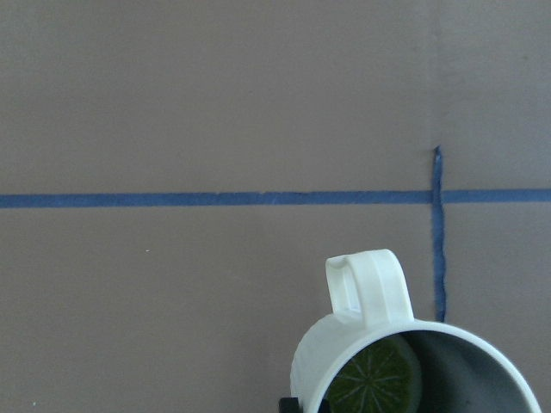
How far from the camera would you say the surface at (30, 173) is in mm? 296 millimetres.
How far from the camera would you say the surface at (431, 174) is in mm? 309 millimetres.
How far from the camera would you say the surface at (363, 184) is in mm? 306 millimetres.
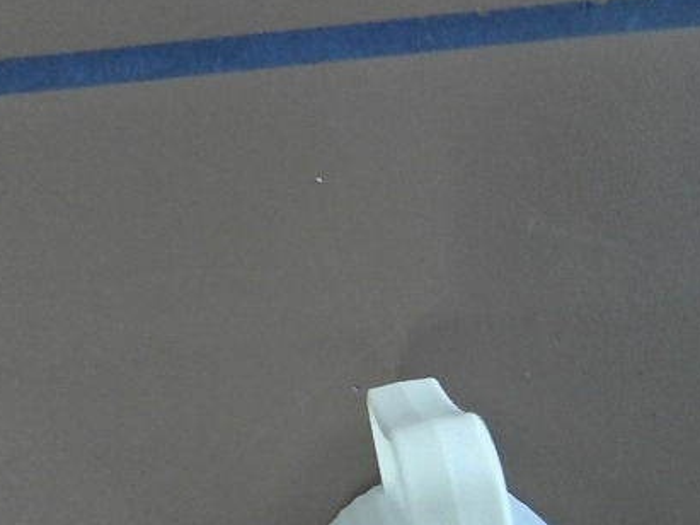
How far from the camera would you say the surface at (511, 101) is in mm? 232 millimetres.
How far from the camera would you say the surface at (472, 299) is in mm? 231 millimetres.
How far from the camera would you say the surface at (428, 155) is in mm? 230 millimetres.
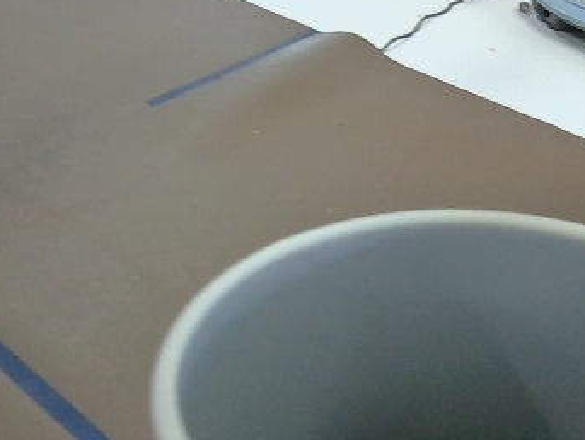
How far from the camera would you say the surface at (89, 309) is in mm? 429 millimetres.
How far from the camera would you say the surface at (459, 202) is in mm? 511 millimetres.
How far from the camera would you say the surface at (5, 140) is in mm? 562 millimetres.
